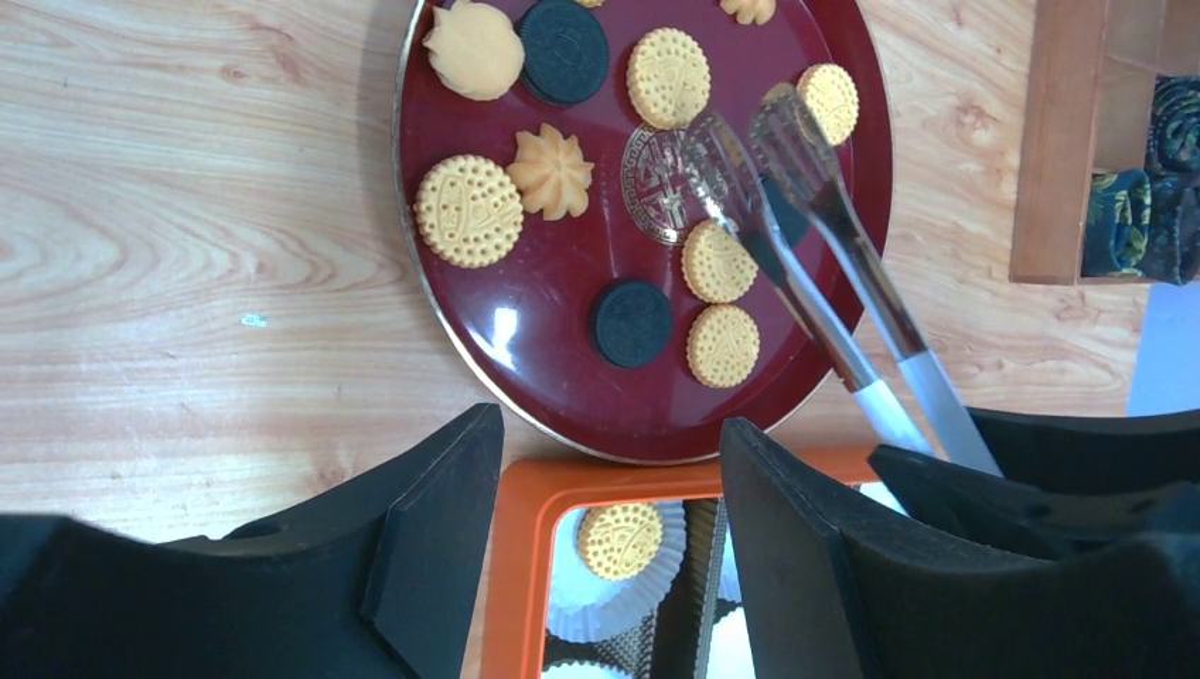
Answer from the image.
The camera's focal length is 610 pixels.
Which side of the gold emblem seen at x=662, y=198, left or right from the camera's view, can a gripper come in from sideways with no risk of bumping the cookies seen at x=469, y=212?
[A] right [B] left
A
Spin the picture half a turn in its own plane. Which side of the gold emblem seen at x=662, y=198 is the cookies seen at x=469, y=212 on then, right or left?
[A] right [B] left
A
